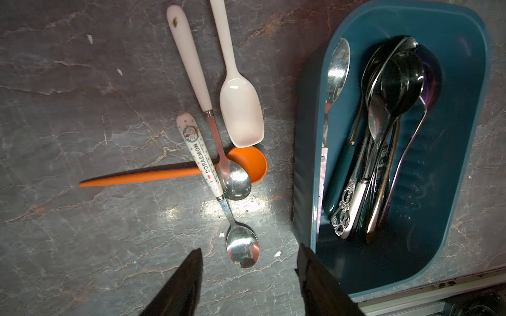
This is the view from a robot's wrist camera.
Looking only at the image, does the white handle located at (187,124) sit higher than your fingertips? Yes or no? yes
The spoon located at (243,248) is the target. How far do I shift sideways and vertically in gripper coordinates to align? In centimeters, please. left 0.9 cm, down 9.1 cm
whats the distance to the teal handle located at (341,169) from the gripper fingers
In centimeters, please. 16.1 cm
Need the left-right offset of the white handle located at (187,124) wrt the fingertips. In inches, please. left 2.1 in
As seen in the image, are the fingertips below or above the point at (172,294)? above
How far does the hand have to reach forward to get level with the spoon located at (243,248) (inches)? 3.0 in
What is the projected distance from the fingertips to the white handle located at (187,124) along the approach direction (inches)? 3.3 in
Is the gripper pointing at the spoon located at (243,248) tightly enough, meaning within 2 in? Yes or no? no
